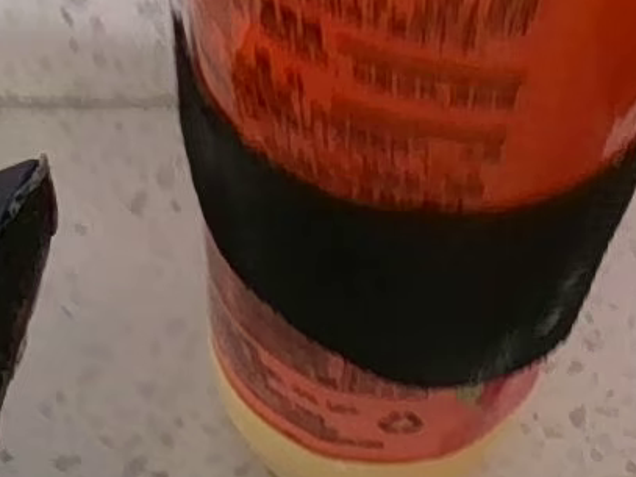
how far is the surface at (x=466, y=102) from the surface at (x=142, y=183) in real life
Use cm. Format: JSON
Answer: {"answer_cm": 13.7}
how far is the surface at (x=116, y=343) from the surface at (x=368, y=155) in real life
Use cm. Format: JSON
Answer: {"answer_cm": 10.9}
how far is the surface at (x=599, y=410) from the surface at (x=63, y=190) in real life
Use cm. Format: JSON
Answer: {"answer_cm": 11.8}
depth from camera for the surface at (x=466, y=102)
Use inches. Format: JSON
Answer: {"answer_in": 3.6}
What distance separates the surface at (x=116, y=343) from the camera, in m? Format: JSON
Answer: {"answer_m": 0.195}
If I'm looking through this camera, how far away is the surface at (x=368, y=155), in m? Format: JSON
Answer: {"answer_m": 0.099}
